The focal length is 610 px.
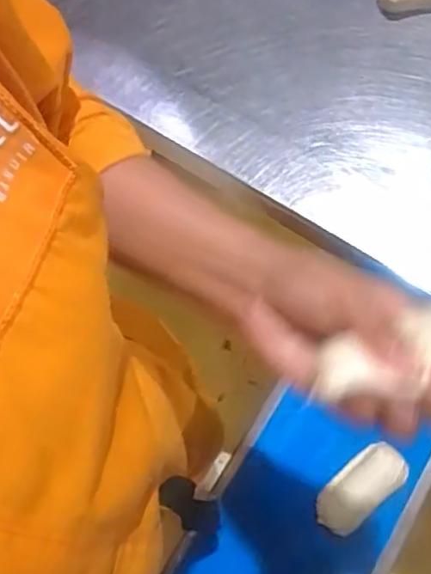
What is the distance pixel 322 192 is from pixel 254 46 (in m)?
0.215

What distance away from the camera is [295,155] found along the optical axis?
61.4 centimetres

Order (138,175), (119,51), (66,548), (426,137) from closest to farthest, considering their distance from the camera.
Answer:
(66,548)
(138,175)
(426,137)
(119,51)

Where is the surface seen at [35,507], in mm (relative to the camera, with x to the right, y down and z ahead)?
(-59, 73, 227)

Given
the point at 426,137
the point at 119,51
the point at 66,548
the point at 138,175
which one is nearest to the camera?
the point at 66,548

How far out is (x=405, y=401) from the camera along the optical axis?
294 millimetres

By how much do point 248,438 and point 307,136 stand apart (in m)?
0.312

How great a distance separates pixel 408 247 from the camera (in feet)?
1.879

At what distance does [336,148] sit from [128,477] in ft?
1.402

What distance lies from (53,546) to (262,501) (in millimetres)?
396

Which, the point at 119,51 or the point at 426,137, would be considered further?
the point at 119,51

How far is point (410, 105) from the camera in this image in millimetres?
607

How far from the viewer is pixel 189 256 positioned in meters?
0.366

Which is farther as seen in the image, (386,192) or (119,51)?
(119,51)

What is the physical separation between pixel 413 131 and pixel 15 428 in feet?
1.660

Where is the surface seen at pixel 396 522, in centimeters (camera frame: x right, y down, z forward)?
(16.5, 20.7, 55.3)

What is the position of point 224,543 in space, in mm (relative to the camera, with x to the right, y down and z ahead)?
(13, 233, 598)

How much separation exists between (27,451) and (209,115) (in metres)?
0.499

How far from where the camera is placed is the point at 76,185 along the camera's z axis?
0.840ft

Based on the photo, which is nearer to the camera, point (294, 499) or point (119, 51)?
point (294, 499)

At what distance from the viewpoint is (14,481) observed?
8.65 inches

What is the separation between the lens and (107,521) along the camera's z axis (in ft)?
0.878

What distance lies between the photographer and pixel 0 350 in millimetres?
215
